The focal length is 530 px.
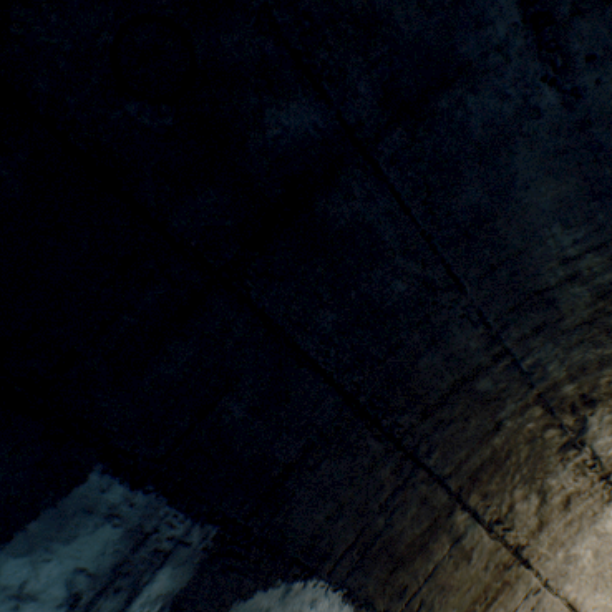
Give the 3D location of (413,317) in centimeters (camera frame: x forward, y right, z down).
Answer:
(107, 22, 2)

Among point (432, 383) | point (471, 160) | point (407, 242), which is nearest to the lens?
point (471, 160)

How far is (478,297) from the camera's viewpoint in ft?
3.54

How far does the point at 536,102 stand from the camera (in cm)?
83

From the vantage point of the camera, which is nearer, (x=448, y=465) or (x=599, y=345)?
(x=599, y=345)

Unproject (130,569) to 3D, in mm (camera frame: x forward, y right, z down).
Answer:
(989, -310, 461)

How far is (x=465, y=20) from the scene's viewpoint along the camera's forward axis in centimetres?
75

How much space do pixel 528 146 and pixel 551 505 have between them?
1074mm

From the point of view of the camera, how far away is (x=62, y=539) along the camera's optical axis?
91cm

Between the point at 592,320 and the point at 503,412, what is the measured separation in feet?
0.98

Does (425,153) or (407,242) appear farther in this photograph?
(407,242)

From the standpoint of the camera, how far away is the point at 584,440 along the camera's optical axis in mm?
1395

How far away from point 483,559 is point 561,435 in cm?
41

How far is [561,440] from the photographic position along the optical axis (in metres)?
1.38

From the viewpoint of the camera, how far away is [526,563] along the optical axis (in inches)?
62.0

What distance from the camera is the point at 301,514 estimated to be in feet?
3.75

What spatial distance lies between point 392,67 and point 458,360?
640 mm

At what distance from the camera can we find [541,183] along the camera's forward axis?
0.93m

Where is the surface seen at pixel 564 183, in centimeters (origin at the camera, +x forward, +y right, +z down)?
(93, 47, -22)

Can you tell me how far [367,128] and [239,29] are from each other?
250mm

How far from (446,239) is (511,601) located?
1202mm

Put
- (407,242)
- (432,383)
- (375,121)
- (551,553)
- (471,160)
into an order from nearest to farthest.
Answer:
1. (375,121)
2. (471,160)
3. (407,242)
4. (432,383)
5. (551,553)

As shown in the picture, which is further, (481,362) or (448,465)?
(448,465)
